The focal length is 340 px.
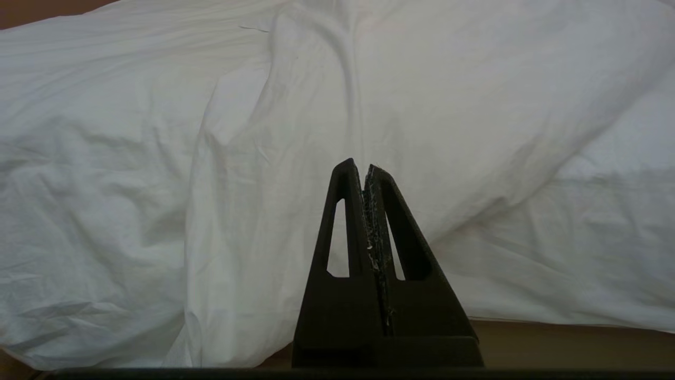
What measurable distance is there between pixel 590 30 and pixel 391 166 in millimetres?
276

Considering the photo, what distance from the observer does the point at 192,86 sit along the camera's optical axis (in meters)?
0.407

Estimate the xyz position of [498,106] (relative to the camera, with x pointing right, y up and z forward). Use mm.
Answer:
(154, 82, 327)

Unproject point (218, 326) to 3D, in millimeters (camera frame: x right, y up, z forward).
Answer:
(-117, -131, 330)

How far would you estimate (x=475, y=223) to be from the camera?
37.5cm

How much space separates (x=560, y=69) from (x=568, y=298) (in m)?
0.268

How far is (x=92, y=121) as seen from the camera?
15.38 inches

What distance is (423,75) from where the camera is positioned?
0.341 m

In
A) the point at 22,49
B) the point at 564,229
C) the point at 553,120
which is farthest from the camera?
the point at 22,49

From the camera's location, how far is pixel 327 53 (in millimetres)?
365

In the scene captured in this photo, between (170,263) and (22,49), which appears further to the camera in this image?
(22,49)

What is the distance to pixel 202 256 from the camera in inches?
13.38

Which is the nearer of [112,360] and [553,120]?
[553,120]

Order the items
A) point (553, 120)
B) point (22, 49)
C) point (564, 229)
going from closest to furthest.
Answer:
point (553, 120)
point (564, 229)
point (22, 49)

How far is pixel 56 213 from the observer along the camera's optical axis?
1.287 feet

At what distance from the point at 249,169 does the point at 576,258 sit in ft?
1.227

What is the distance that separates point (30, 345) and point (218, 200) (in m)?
0.327

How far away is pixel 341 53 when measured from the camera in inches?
14.14

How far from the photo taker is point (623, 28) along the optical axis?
37.4 centimetres

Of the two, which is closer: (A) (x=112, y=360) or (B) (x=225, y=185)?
(B) (x=225, y=185)

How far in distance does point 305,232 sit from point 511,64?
0.268 meters

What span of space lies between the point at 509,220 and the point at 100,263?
46.2 centimetres

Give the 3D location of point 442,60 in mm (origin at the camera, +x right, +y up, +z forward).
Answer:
(106, 134, 348)
